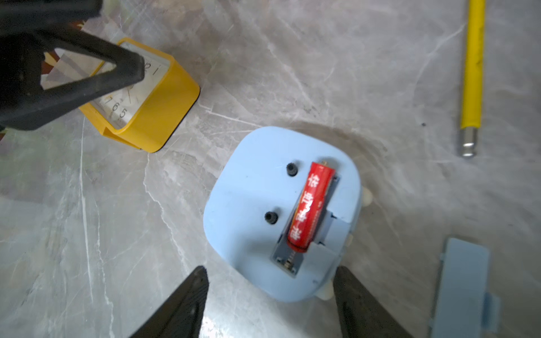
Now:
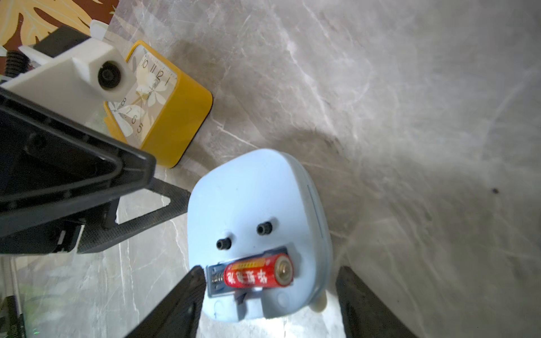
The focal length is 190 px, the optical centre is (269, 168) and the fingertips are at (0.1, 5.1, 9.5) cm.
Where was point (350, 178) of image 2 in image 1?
[327, 133]
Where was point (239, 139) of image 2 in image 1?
[228, 118]
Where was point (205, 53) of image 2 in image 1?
[191, 54]
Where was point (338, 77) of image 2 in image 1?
[310, 65]
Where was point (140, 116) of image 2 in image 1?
[123, 103]
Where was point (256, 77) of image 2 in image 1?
[241, 69]
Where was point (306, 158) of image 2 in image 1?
[290, 124]
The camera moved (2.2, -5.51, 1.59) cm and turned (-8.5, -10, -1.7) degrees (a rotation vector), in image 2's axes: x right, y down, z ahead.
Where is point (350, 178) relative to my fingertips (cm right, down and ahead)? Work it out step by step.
In image 1: (327, 133)
Lens distortion: small
Corrected for the turn = (327, 133) rotated by (8.5, 10, 1.7) degrees = (371, 101)
Disparity in y = 101 - 178 = -77 px
Pixels from centre = 101 - 168 = -67 px
Depth = (focal length * move down - pixels from centre * move ahead) / disparity = (190 * (-5.51) - (-67) * 1.59) / (-77) = (-1046.9 - (-106.53)) / (-77) = -940.37 / (-77) = 12.2 cm
Right of the camera = (x - centre x) * depth / focal length = (350 - 269) * 12.2 / 190 = 5.2 cm
Down from the camera = (y - centre y) * depth / focal length = (178 - 168) * 12.2 / 190 = 0.6 cm
Offset = (right, down, depth) - fingertips = (5.2, 0.6, 12.2) - (0.1, 5.1, 9.5) = (5.1, -4.5, 2.7) cm
Would closing now pinch that exact spot? no
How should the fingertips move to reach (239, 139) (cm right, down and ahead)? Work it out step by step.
In image 1: (228, 118)
Lens distortion: small
Corrected for the turn = (228, 118) rotated by (8.5, 10, 1.7) degrees = (263, 87)
Disparity in y = 87 - 139 = -52 px
Pixels from centre = 87 - 168 = -81 px
Depth = (focal length * move down - pixels from centre * move ahead) / disparity = (190 * (-5.51) - (-81) * 1.59) / (-52) = (-1046.9 - (-128.79)) / (-52) = -918.11 / (-52) = 17.7 cm
Right of the camera: about -2.7 cm
Down from the camera: about -2.5 cm
Offset = (right, down, depth) - fingertips = (-2.7, -2.5, 17.7) - (0.1, 5.1, 9.5) = (-2.8, -7.6, 8.2) cm
Would closing now pinch that exact spot? no
